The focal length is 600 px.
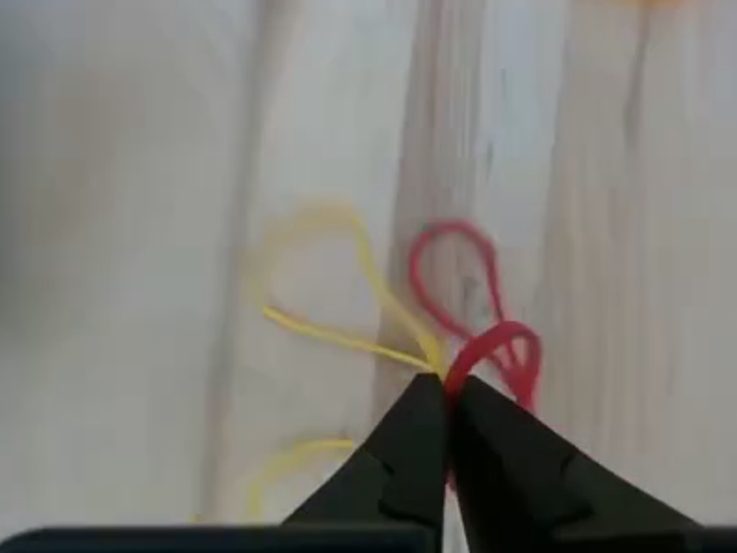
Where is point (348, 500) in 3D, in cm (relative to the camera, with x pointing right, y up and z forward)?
(-0.2, -2.3, 6.2)

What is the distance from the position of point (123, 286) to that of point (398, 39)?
0.349 ft

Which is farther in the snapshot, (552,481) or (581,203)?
(581,203)

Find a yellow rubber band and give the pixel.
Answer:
(323, 284)

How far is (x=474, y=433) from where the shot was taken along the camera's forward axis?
0.08 metres

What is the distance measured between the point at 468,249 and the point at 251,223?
0.06 m

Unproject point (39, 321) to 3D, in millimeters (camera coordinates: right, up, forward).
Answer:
(-91, -13, 169)

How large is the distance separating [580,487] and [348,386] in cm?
11.5

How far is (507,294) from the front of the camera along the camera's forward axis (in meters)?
0.18

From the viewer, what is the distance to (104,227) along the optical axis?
171 millimetres

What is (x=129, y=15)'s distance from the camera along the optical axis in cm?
17.2

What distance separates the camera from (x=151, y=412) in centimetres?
17.1

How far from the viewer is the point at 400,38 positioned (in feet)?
0.58

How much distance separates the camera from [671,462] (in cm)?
18.1

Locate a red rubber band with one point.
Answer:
[466, 288]

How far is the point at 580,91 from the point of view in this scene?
0.18 m

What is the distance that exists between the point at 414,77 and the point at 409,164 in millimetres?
26

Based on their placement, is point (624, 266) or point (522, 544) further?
point (624, 266)
